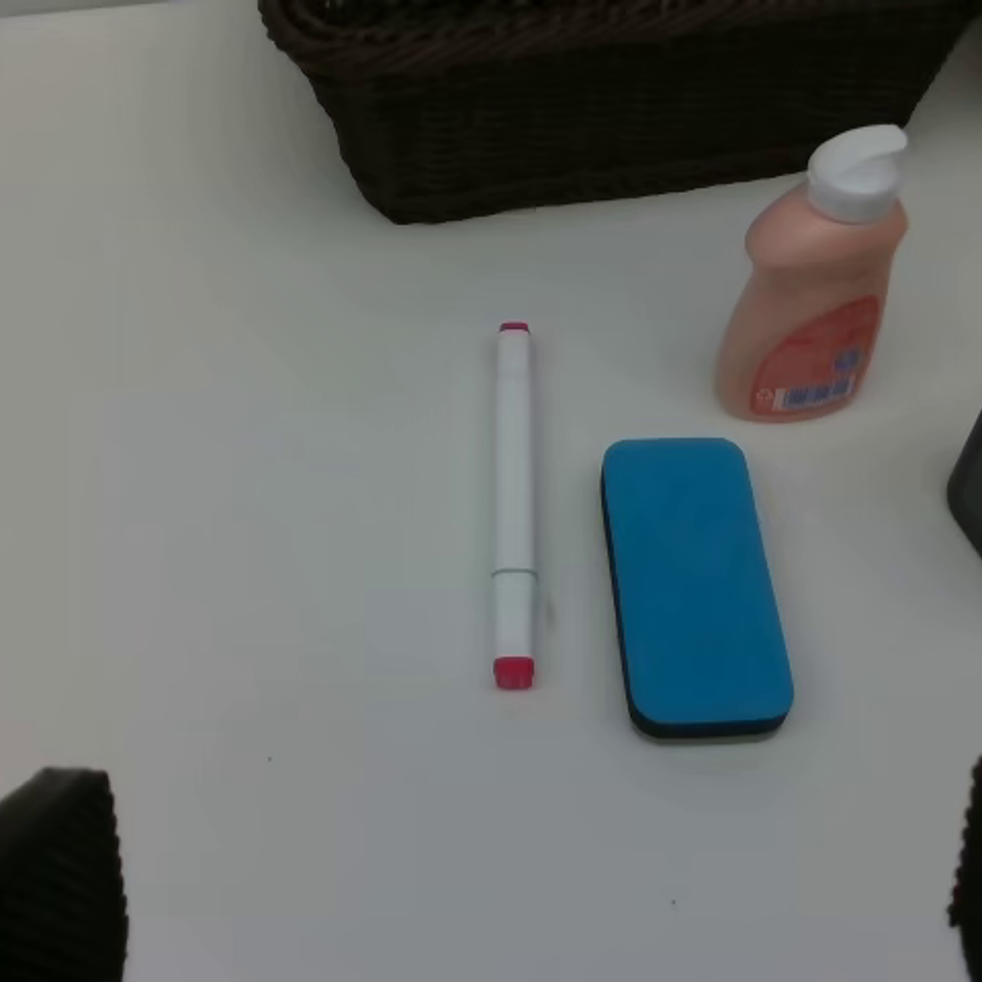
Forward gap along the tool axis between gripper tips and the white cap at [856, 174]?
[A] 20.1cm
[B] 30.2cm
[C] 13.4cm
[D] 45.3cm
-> [B] 30.2cm
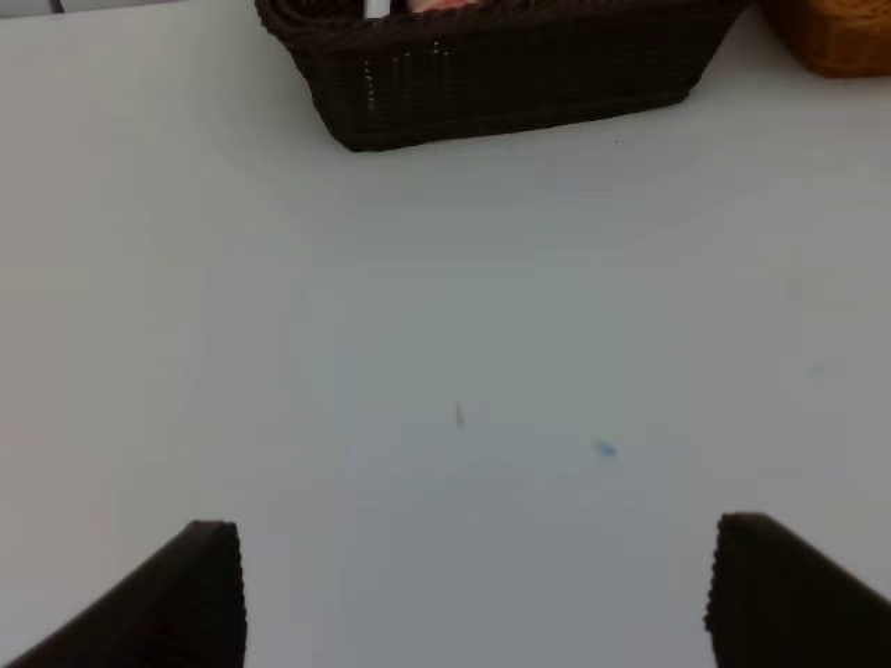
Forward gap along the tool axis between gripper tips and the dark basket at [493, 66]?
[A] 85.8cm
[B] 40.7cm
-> [B] 40.7cm
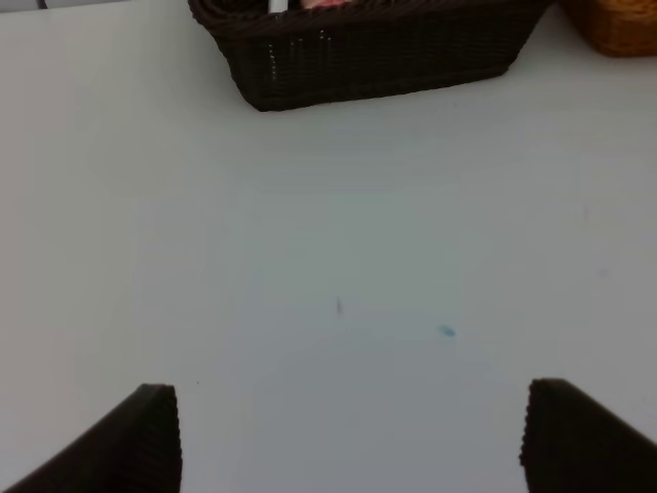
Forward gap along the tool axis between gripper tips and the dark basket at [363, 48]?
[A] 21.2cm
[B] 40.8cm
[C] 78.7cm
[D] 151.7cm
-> [B] 40.8cm
